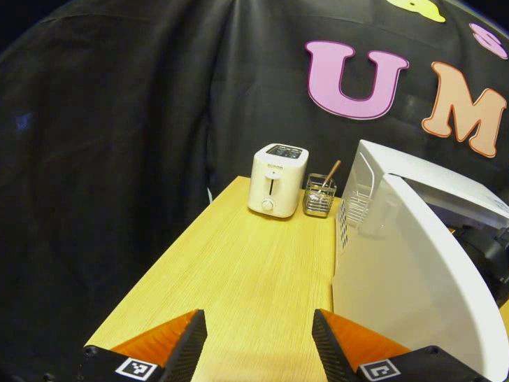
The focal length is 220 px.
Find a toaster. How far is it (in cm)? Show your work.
Location: (277, 179)
Endpoints: (251, 174), (300, 185)
Apparent size = sqrt((300 - 251)^2 + (185 - 174)^2) = 50 px
Actual size: about 12.0 cm
Depth = focal length * actual size / apparent size = 220 * 12.0 / 50 = 52.8 cm
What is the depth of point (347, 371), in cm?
6.9
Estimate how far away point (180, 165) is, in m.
0.662
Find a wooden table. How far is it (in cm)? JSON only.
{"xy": [248, 269], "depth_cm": 39.3}
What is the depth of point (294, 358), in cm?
25.0
